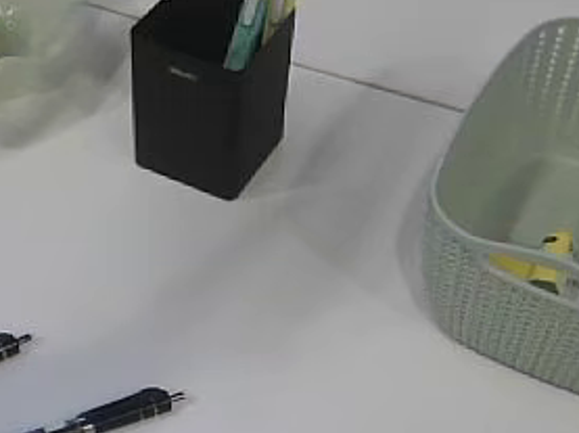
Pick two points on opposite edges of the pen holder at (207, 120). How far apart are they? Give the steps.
Real span ≈ 9.7 cm
Edge pixels: (131, 78), (285, 95)
Span in the image = √((285 − 131)² + (95 − 78)²) = 155 px
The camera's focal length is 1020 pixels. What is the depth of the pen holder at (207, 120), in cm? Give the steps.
Distance = focal length × real span / span in the image = 1020 × 9.7 / 155 = 63.8 cm
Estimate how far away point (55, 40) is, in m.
0.72
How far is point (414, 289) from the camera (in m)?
0.59
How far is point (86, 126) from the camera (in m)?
0.70
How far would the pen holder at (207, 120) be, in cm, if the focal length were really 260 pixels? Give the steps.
Distance = focal length × real span / span in the image = 260 × 9.7 / 155 = 16.3 cm
